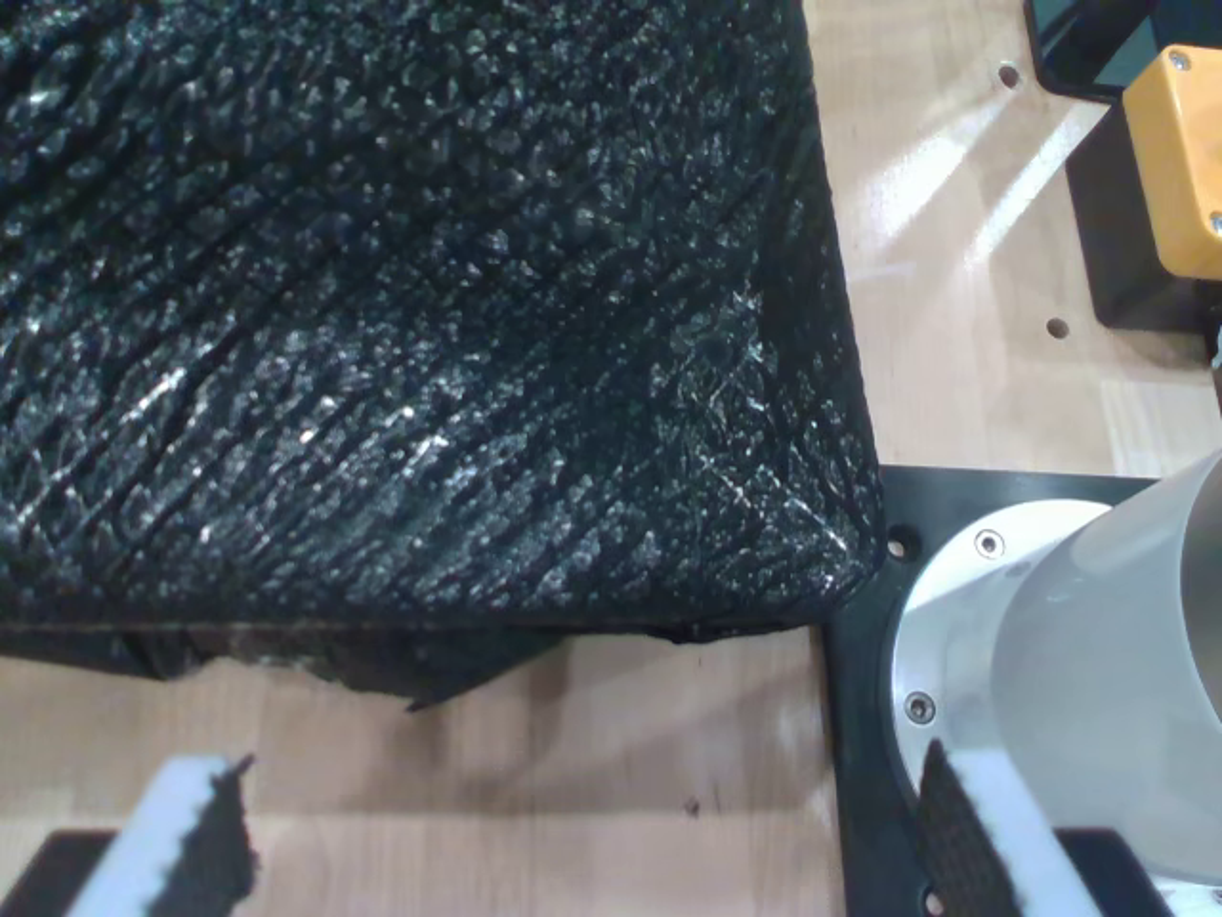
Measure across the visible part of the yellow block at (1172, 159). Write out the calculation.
Physical size ~ 6.9 cm
Endpoints: (1172, 46), (1172, 274)
Apparent size = 274 - 46 = 228 px
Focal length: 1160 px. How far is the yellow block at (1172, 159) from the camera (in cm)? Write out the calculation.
Depth = focal length * physical size / apparent size = 1160 * 6.9 / 228 = 35.1 cm
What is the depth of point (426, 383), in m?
0.231
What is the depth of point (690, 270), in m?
0.254
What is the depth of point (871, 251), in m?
0.387
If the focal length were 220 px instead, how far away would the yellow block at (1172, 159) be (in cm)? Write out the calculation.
Depth = focal length * physical size / apparent size = 220 * 6.9 / 228 = 6.7 cm
